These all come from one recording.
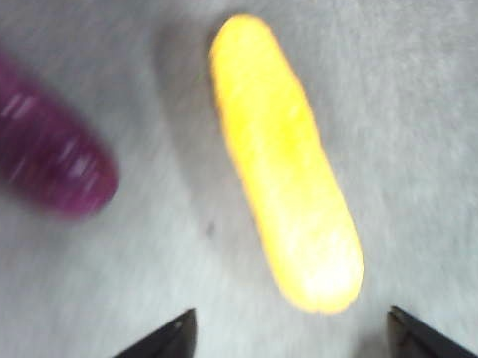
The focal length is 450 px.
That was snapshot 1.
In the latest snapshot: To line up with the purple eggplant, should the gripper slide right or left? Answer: left
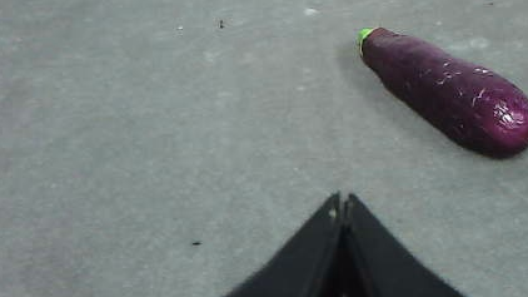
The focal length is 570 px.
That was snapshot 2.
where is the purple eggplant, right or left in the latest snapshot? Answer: right
